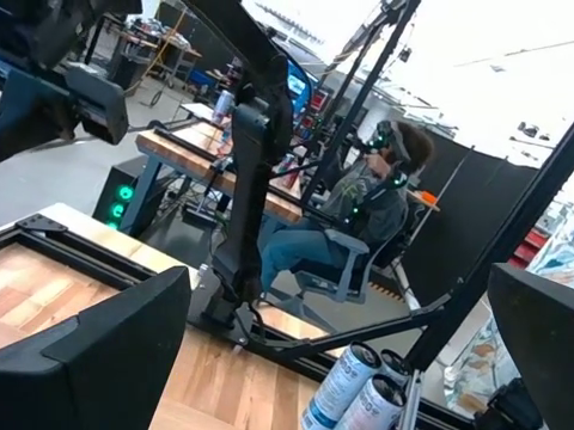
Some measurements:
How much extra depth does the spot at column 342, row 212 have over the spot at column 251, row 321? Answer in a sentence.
Depth-wise, the spot at column 342, row 212 exceeds the spot at column 251, row 321 by 1.18 m.
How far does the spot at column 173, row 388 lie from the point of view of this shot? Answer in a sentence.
The camera's distance to the spot at column 173, row 388 comes out to 0.55 m.
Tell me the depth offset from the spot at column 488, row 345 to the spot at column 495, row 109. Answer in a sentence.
Taking the spot at column 488, row 345 as the reference, the spot at column 495, row 109 is farther away by 1.91 m.
